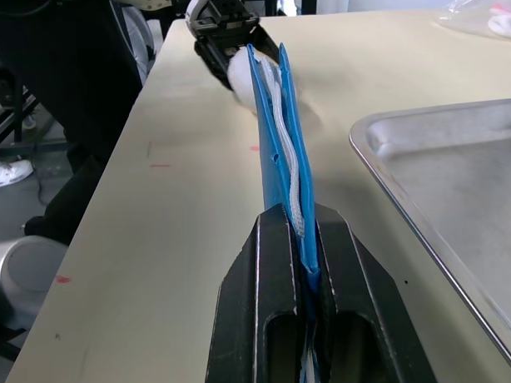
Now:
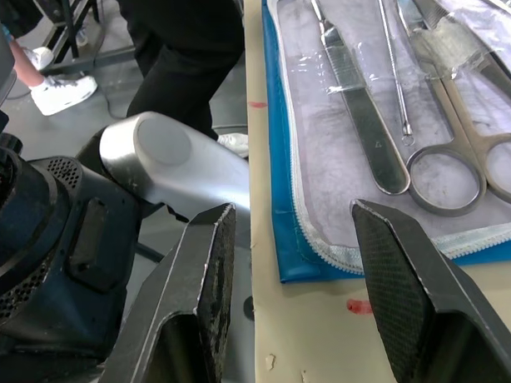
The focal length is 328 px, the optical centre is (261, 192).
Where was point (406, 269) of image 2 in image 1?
on the gripper
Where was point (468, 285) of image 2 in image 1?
on the gripper
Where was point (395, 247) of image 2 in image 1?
on the gripper
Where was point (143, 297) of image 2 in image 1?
on the gripper
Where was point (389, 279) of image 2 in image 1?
on the gripper
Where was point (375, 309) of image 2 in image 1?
on the gripper
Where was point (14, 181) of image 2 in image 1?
out of view
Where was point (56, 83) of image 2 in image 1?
out of view
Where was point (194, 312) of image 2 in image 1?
on the gripper
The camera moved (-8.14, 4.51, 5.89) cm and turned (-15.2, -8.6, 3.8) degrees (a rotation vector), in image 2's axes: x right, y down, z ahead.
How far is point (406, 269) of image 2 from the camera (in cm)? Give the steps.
Same point in image 1: it moves with the camera, so can't triangulate
Depth ≈ 6.4 cm
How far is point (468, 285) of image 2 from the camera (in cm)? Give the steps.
Same point in image 1: it moves with the camera, so can't triangulate
Depth ≈ 6.0 cm
